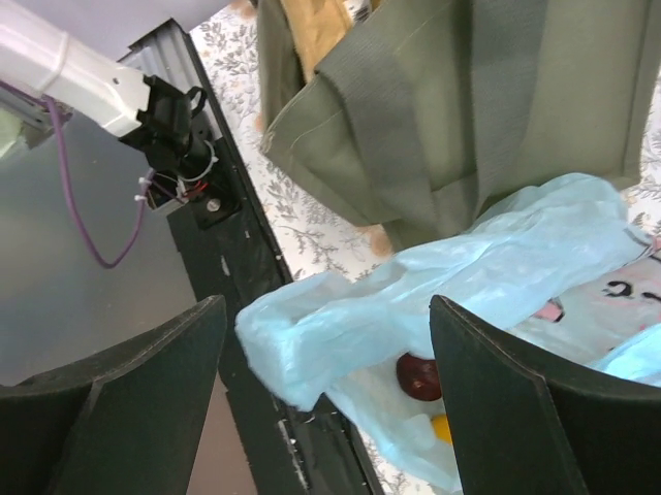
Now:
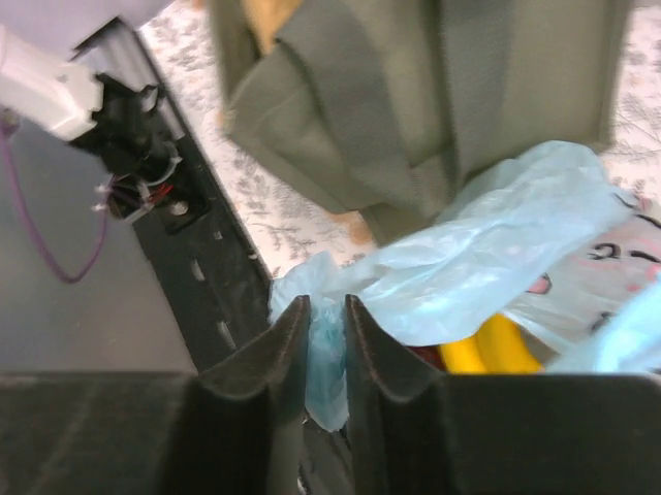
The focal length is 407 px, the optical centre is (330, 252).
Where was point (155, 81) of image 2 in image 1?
[200, 84]
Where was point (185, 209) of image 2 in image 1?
[217, 207]
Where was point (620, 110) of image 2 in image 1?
[650, 147]
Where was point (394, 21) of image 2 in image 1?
[427, 57]
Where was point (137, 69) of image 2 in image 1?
[185, 70]
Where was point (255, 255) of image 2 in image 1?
[279, 256]
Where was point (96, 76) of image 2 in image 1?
[145, 79]
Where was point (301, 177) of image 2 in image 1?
[328, 192]
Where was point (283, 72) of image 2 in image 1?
[321, 100]
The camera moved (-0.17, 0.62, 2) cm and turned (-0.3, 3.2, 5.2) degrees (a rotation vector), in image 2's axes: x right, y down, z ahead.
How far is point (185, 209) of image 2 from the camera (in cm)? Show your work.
Same point in image 1: (217, 207)
Lens distortion: small
With the camera's turn undone = (217, 207) rotated by (0.3, -3.2, -5.2) degrees = (188, 216)
Shift in y = 216 - 209 = 7 px, too small to triangulate
Estimated depth ~ 52.8 cm
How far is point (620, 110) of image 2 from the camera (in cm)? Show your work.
Same point in image 1: (650, 147)
Lens distortion: small
With the camera's turn undone = (650, 147) rotated by (0.3, -3.2, -5.2) degrees = (605, 122)
Shift in x = 605 - 620 = -15 px
Pixels from centre = 605 - 330 = 275 px
Depth = (focal length * move right - pixels from centre * move ahead) / shift = (407 * (-0.17) - 275 * 2) / (-15) = (-69.19 - 550) / (-15) = -619.19 / (-15) = 41.3 cm
